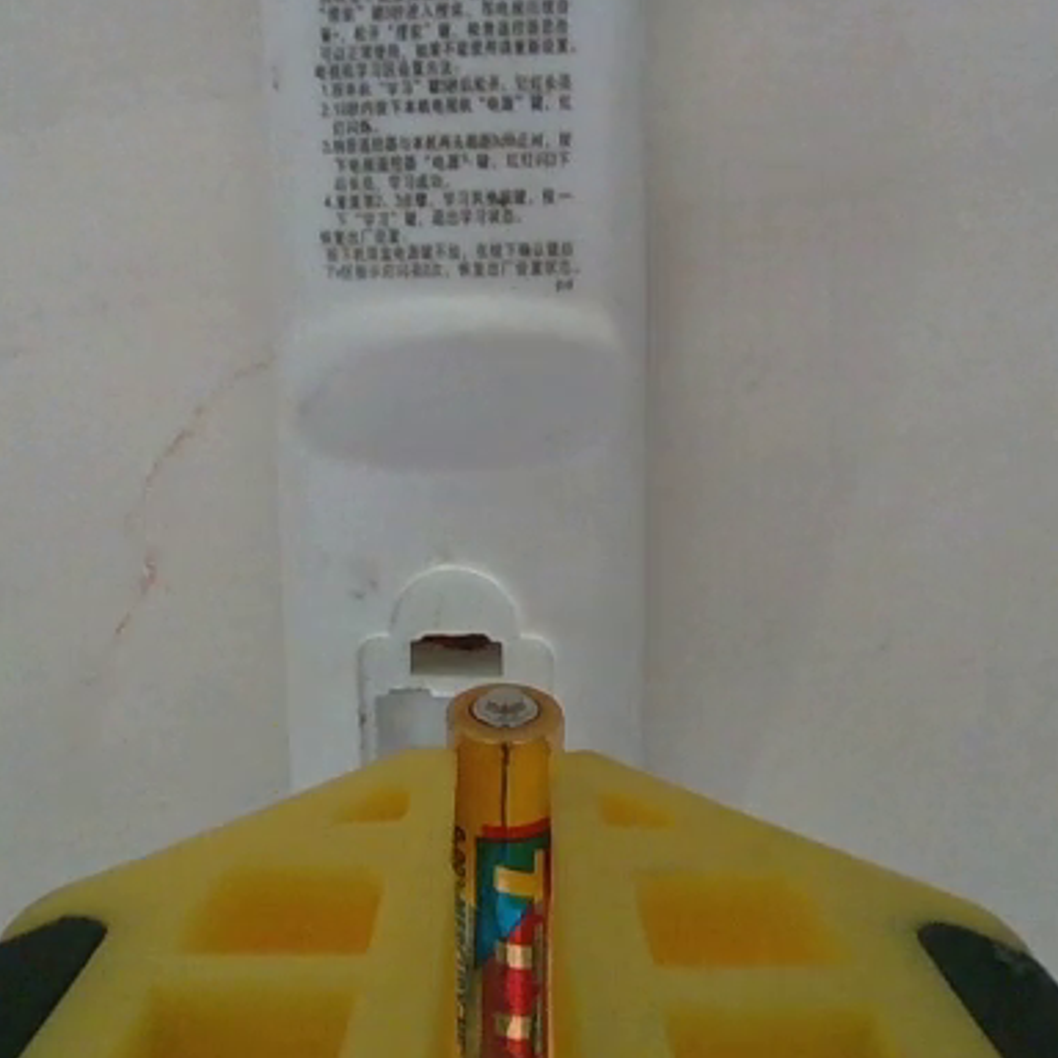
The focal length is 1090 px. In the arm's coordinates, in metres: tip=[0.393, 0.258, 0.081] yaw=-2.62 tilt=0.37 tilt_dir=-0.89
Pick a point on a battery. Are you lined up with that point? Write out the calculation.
Battery: pixel (508, 728)
Where the gripper would land: (508, 806)
Offset right in the image ≈ 0.000 m
Offset up in the image ≈ 0.008 m
Image right, in the arm's axes = (cos(yaw), sin(yaw)) = (cos(-2.62), sin(-2.62)) = (-0.867, -0.498)
Image up, in the arm's axes = (-sin(yaw), cos(yaw)) = (0.498, -0.867)
Move = offset right · image right + offset up · image up = 0.000 · (-0.867, -0.498) + 0.008 · (0.498, -0.867) = (0.004, -0.007) m
New position = tip + move = (0.393, 0.258) + (0.004, -0.007) = (0.397, 0.251) m
Length of the move = √(0.004² + (-0.007)²) = 0.008 m
Lined up (within 0.02 m)? 0.008 < 0.02, so yes
